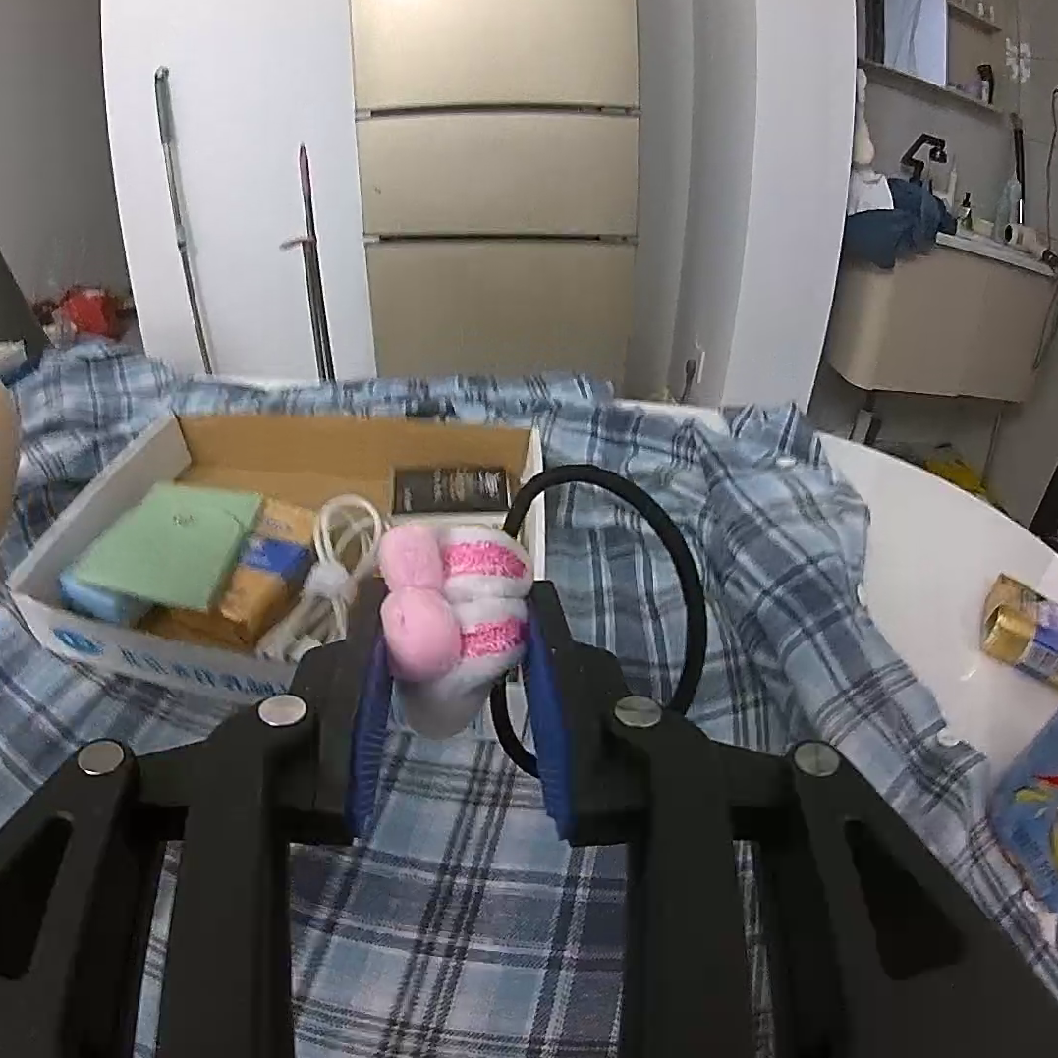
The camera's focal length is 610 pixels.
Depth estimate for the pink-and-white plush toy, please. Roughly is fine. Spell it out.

ninety-nine millimetres

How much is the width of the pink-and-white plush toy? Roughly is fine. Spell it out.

twenty-four millimetres

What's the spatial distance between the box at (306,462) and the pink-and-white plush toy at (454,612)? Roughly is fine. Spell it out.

two hundred ninety-five millimetres

